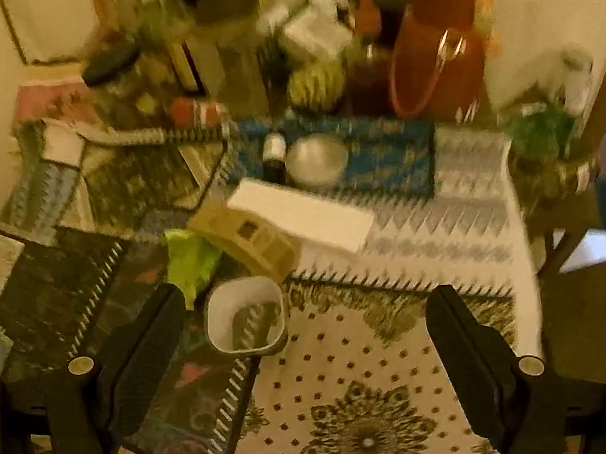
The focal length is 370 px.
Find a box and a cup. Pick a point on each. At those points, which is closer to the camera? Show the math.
Box: at (306, 215), depth ≈ 37.1 cm
Cup: at (245, 314), depth ≈ 33.1 cm
Compare the depths: 33.1 < 37.1
Closer: cup
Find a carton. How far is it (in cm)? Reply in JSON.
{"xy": [248, 236], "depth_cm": 33.8}
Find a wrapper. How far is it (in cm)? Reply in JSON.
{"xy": [191, 258], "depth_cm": 35.7}
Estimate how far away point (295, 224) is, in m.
0.368
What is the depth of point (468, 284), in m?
0.309
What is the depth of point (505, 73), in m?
0.658
